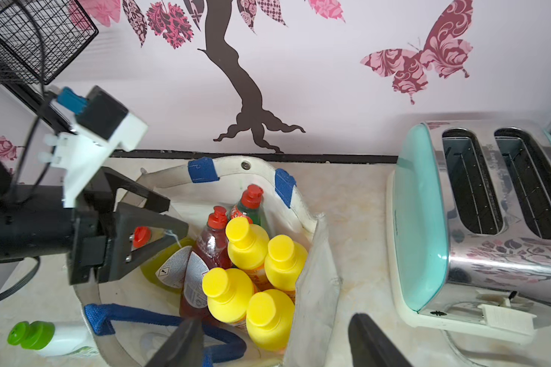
Input: If both were identical tools, which would look smaller to this wrist camera, the red bottle located at (208, 256) or the yellow-green bottle located at (271, 308)?
Output: the red bottle
Input: Turn the picture a quarter turn counterclockwise: would the green cap located at (31, 336) be below or above the red bottle located at (208, 256)?
Output: below
Input: If depth is the z coordinate along the optical axis, pointing away from the lens, is the depth of the red bottle located at (208, 256) higher than that of the yellow-green bottle located at (271, 308)?
Output: yes
Input: Asked which side of the green cap located at (31, 336) the yellow-green bottle located at (271, 308) is on, which answer would be the truth, left or right?
Output: right
Input: If you crop this photo a little at a time from the bottom edge, which of the green cap located at (31, 336) or the red bottle located at (208, 256) gets cut off first?
Output: the green cap
